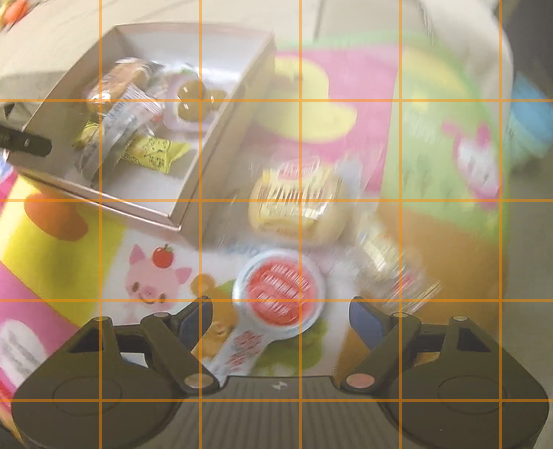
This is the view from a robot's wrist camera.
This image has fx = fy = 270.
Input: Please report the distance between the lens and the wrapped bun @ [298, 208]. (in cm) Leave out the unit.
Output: 17.9
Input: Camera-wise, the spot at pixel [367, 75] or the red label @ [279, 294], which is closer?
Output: red label @ [279, 294]
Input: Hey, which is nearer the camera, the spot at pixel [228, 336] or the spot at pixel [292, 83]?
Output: spot at pixel [228, 336]
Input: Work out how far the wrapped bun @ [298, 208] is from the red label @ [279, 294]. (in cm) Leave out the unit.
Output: 5.9
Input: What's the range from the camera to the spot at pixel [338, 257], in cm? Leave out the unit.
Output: 19.6
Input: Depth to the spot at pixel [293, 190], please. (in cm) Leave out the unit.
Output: 18.3
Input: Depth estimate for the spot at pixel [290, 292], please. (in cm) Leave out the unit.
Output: 17.4
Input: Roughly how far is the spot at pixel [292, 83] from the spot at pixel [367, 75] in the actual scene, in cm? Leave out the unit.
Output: 9.3
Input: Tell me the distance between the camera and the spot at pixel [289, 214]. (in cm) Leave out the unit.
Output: 17.9
